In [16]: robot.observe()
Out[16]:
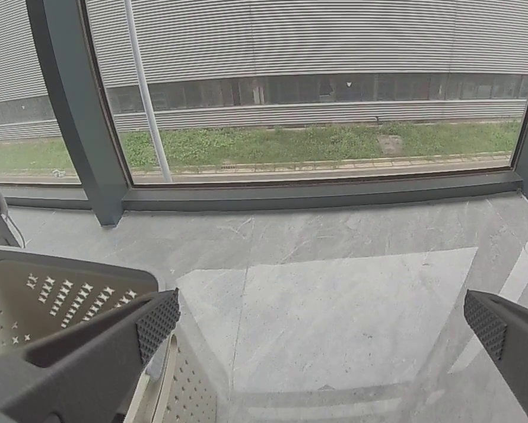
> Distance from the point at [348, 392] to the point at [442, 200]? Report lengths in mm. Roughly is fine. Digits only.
699
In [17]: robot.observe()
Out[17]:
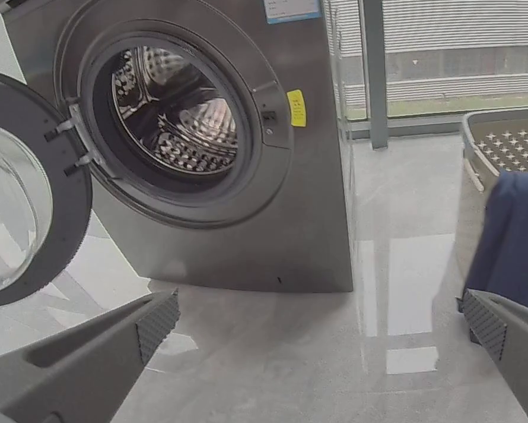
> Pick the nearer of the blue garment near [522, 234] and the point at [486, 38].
blue garment near [522, 234]
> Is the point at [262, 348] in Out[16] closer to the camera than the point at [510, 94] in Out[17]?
yes
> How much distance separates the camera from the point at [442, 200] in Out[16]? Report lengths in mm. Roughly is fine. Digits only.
952
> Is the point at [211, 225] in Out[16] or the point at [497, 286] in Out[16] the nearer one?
point at [497, 286] in Out[16]
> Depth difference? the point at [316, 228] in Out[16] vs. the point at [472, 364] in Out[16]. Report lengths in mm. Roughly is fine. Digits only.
392
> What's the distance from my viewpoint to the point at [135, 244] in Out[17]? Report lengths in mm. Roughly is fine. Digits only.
768
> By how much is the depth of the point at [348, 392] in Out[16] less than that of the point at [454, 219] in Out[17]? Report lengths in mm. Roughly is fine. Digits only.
207
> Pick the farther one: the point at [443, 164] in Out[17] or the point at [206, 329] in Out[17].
point at [443, 164] in Out[17]
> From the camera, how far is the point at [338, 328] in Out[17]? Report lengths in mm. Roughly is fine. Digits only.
666
